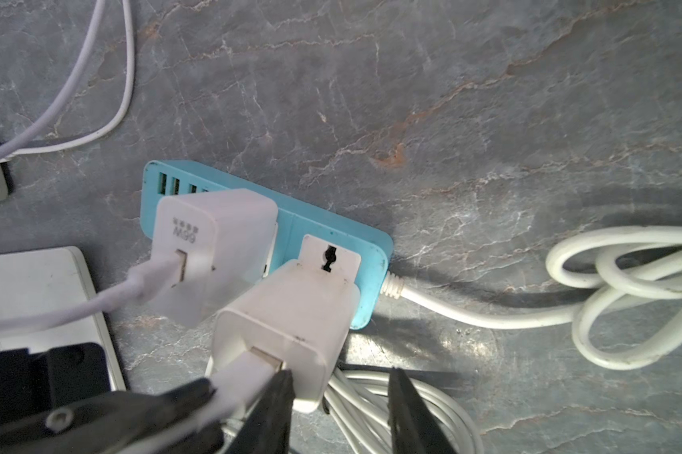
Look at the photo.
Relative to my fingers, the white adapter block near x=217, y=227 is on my left.
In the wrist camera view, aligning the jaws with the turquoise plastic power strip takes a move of 9 centimeters to the left and 5 centimeters up.
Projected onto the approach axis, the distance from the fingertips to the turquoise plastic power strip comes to 9 centimeters.
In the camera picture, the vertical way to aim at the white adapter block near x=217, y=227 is up.
